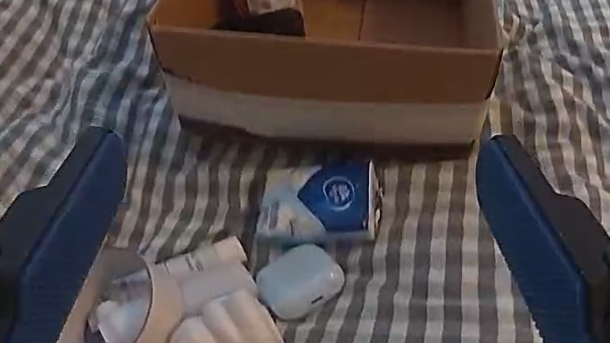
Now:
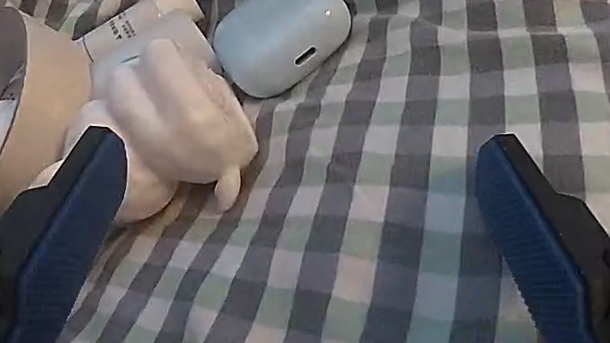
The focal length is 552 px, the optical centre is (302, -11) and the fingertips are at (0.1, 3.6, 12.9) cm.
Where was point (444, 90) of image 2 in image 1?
[393, 329]
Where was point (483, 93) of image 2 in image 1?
[414, 333]
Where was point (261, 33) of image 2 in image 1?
[290, 283]
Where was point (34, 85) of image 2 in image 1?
[156, 306]
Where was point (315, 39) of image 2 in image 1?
[322, 291]
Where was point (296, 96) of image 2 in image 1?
[309, 321]
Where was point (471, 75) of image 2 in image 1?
[409, 323]
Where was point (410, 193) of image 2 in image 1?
out of view
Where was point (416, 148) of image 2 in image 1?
out of view
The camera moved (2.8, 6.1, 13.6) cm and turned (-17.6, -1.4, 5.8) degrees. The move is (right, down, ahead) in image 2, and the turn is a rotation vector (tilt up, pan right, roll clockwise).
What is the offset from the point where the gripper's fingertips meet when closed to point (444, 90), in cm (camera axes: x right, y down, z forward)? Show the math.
Match in image 1: (393, 329)
Lens distortion: too large to triangulate
Depth ~ 14.9 cm
Right of the camera ~ 4.0 cm
Down from the camera ~ 2.8 cm
From the fingertips = (right, down, depth) - fingertips = (4.0, 2.8, 14.9) - (0.1, 3.6, 12.9) = (3.9, -0.8, 2.0) cm
Between the fingers? no
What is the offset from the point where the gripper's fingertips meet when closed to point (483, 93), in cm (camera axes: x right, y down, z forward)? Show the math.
Match in image 1: (414, 333)
Lens distortion: too large to triangulate
Depth ~ 14.2 cm
Right of the camera ~ 4.9 cm
Down from the camera ~ 2.8 cm
From the fingertips = (right, down, depth) - fingertips = (4.9, 2.8, 14.2) - (0.1, 3.6, 12.9) = (4.8, -0.8, 1.3) cm
Between the fingers? maybe
